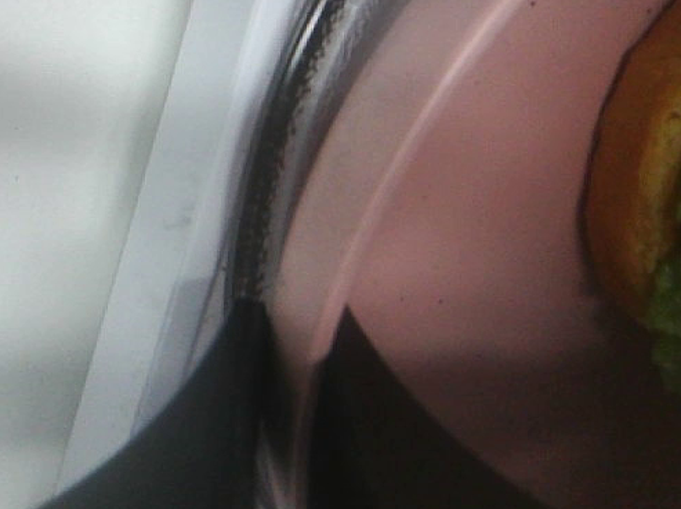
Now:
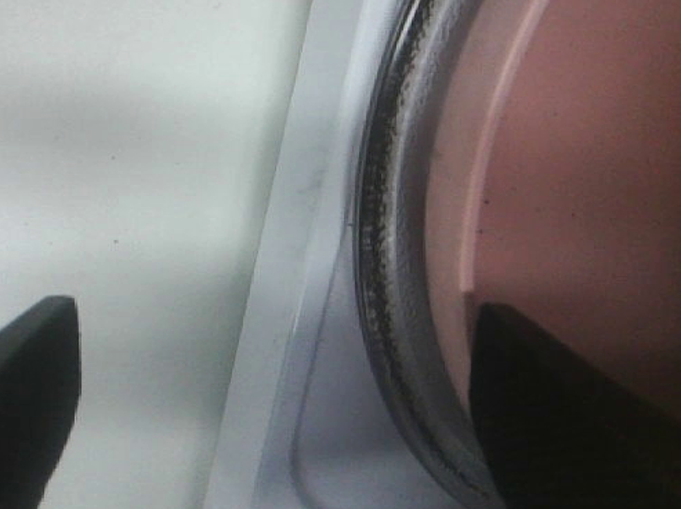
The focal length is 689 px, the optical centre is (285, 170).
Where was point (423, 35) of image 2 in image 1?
[322, 53]
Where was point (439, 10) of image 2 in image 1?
[342, 25]
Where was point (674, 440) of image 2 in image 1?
on the gripper
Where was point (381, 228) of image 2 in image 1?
[260, 278]
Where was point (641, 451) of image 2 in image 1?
on the gripper
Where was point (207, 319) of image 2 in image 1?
[47, 363]
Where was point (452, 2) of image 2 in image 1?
[357, 17]
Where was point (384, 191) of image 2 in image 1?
[266, 234]
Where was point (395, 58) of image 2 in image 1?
[288, 78]
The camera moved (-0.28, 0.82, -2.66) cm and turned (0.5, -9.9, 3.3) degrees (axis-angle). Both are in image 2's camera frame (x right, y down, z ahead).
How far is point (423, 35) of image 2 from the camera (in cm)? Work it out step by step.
In image 1: (322, 53)
Lens distortion: small
Corrected for the turn = (322, 53) rotated by (-0.5, 9.9, -3.3) degrees = (437, 51)
Shift in y = 51 − 35 = 16 px
Pixels from centre = 51 − 170 = -119 px
Depth = (focal length × move down − pixels from centre × move ahead) ÷ shift = (689 × 0.82 − (-119) × (-2.66)) ÷ 16 = (564.98 − 316.54) ÷ 16 = 248.44 ÷ 16 = 15.5 cm
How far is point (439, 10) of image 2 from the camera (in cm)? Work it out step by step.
In image 1: (342, 25)
Lens distortion: small
Corrected for the turn = (342, 25) rotated by (-0.5, 9.9, -3.3) degrees = (456, 21)
Shift in x = 456 − 439 = 17 px
Pixels from centre = 456 − 285 = 171 px
Depth = (focal length × move right − pixels from centre × move ahead) ÷ shift = (689 × (-0.28) − 171 × (-2.66)) ÷ 17 = (-192.92 − (-454.86)) ÷ 17 = 261.94 ÷ 17 = 15.4 cm
